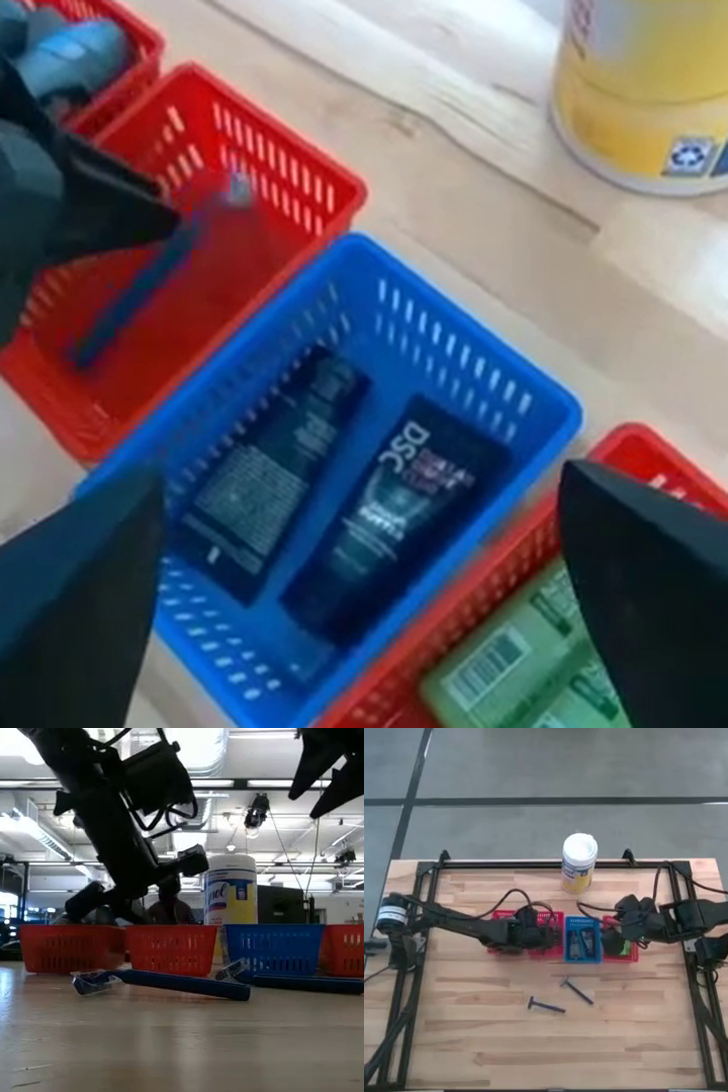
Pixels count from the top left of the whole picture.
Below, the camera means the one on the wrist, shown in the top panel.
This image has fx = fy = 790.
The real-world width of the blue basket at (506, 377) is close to 15 centimeters.
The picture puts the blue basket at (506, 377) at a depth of 28 centimeters.
